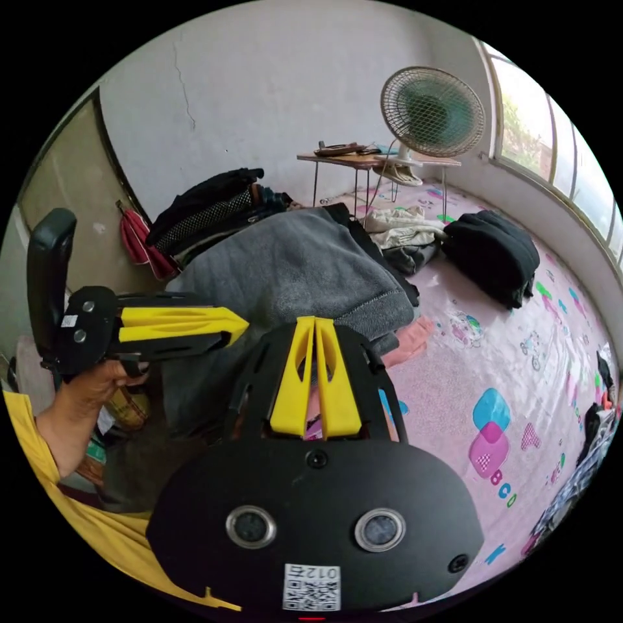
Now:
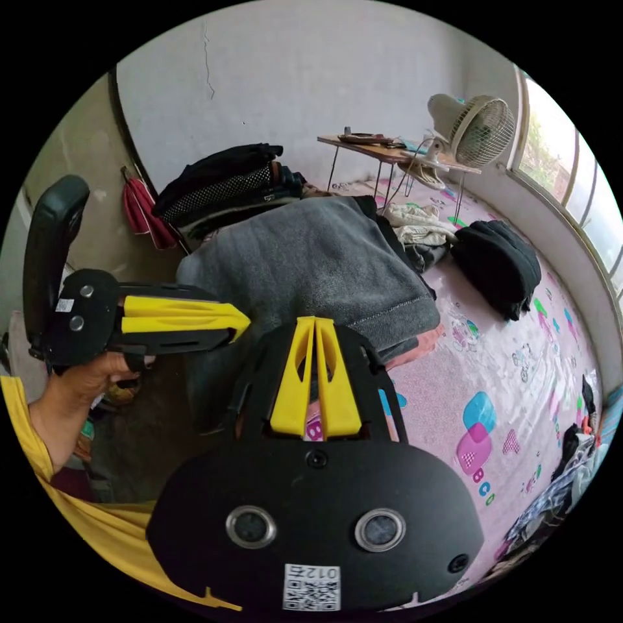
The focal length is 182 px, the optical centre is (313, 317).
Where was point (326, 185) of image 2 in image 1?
[312, 201]
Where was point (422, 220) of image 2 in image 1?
[408, 221]
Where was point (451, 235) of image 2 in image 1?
[440, 232]
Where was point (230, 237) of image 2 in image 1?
[205, 257]
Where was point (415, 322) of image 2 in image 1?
[381, 319]
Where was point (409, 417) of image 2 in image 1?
[413, 423]
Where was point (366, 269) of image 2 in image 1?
[331, 272]
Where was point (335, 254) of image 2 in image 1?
[299, 261]
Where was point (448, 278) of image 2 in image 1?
[442, 276]
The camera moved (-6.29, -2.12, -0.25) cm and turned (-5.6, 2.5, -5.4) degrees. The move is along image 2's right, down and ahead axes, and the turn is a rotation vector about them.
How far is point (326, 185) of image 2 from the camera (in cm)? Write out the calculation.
Same point in image 1: (312, 201)
Lens distortion: too large to triangulate
Depth by eye ≈ 133.1 cm
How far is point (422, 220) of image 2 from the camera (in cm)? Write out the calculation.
Same point in image 1: (408, 221)
Lens distortion: too large to triangulate
Depth by eye ≈ 75.2 cm
